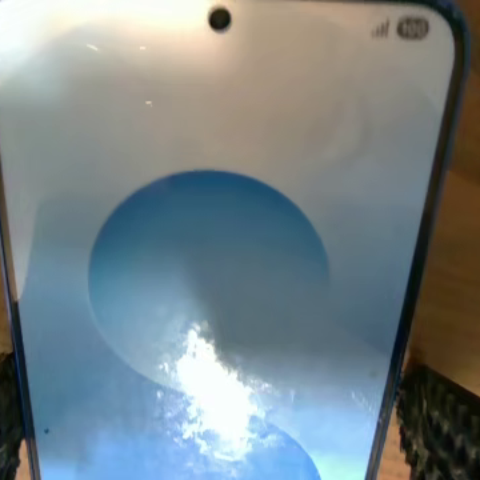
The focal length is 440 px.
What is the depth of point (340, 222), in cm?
7.3
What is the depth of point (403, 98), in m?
0.066
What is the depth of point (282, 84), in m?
0.065
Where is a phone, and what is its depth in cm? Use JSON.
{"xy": [219, 131], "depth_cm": 6.8}
